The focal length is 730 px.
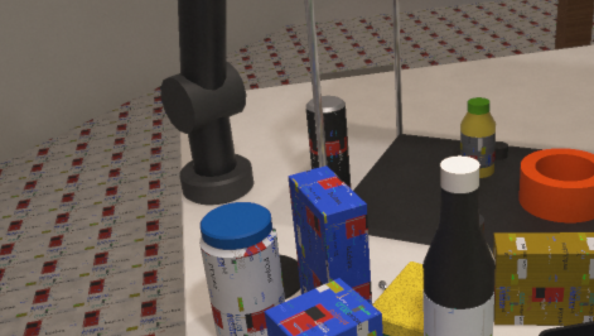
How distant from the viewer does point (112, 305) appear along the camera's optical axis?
2426 millimetres

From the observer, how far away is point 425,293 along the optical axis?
0.599 m

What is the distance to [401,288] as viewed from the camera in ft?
2.484

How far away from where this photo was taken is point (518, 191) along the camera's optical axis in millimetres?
945

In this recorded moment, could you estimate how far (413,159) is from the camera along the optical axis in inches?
41.66

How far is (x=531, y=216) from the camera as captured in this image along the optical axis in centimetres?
88.6

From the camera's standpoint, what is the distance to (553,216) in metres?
0.868

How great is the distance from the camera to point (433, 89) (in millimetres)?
1339

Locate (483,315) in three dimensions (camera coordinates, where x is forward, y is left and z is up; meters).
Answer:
(0.585, -0.154, -0.121)

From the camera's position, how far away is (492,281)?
1.904 feet
